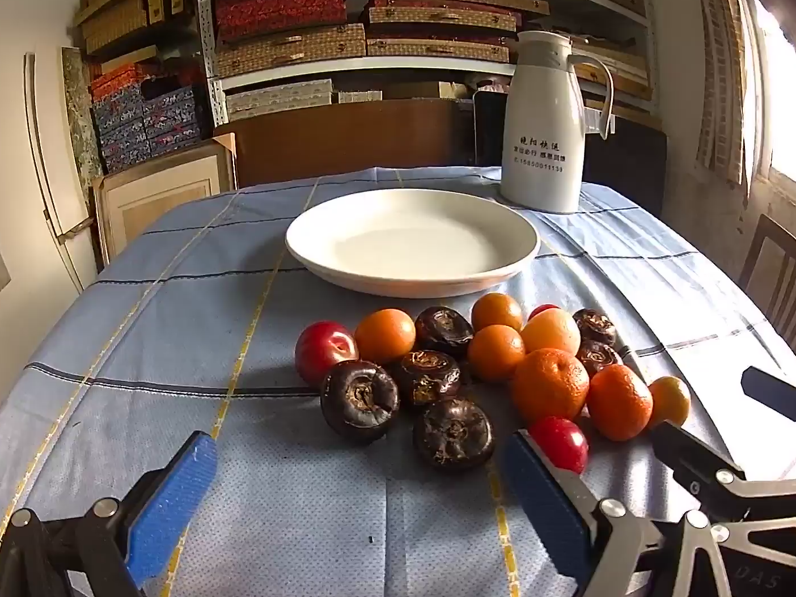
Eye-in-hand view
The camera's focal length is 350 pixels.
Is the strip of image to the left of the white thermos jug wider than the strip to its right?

yes

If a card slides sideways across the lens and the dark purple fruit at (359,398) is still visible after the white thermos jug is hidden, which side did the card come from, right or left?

right

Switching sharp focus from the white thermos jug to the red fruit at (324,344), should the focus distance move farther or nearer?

nearer

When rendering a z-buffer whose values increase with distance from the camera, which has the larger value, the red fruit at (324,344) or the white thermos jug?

the white thermos jug

